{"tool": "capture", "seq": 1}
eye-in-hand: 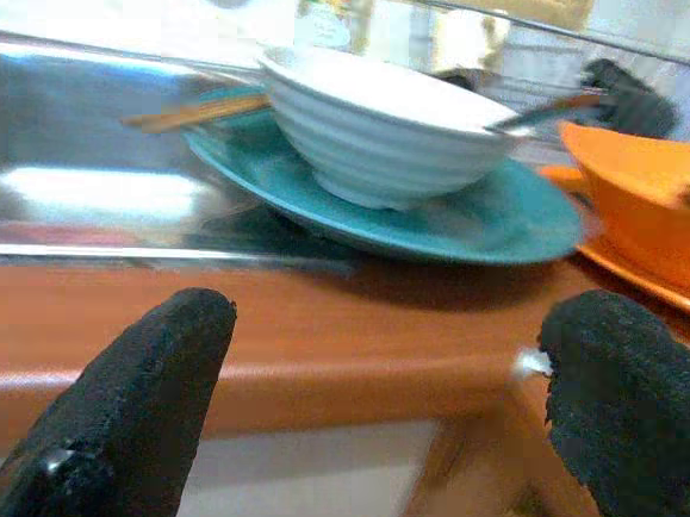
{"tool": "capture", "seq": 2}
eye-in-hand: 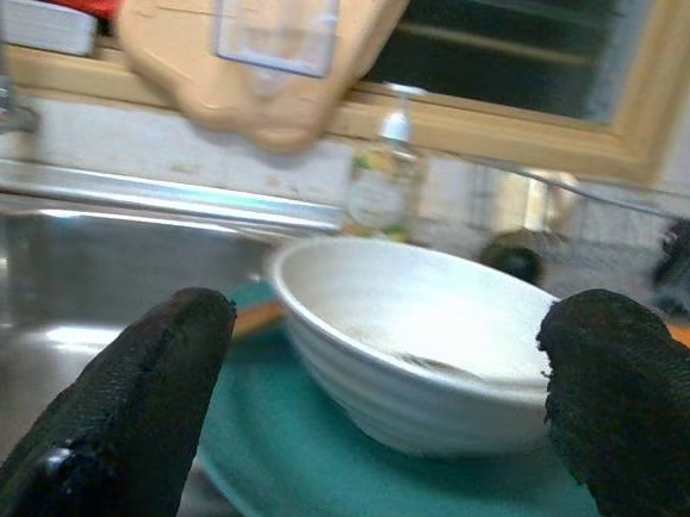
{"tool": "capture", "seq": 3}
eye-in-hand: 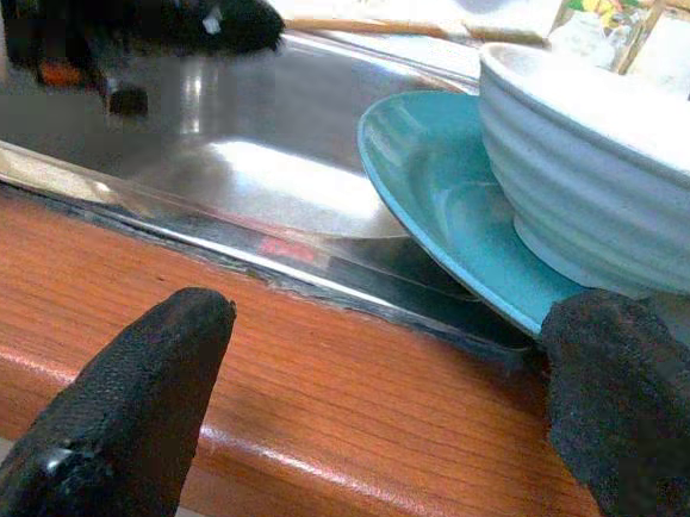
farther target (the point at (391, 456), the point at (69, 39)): point at (69, 39)
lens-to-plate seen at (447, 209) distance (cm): 21.1
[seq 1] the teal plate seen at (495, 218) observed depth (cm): 29.2
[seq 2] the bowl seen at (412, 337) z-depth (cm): 28.7
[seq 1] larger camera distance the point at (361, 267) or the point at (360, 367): point at (361, 267)
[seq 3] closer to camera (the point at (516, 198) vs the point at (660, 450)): point at (660, 450)
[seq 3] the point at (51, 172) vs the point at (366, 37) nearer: point at (51, 172)
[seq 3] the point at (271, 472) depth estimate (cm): 11.9
